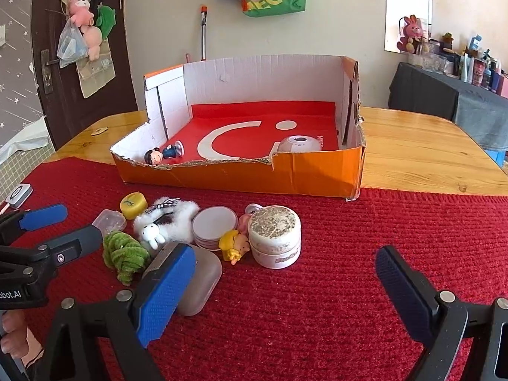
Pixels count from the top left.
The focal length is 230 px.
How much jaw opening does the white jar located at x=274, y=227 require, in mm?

33mm.

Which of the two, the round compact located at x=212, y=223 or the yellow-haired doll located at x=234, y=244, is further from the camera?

The round compact.

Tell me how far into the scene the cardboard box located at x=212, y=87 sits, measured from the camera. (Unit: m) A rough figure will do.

0.36m.

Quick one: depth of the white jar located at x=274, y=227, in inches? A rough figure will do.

6in.

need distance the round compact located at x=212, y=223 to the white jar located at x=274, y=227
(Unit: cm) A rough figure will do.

6cm.

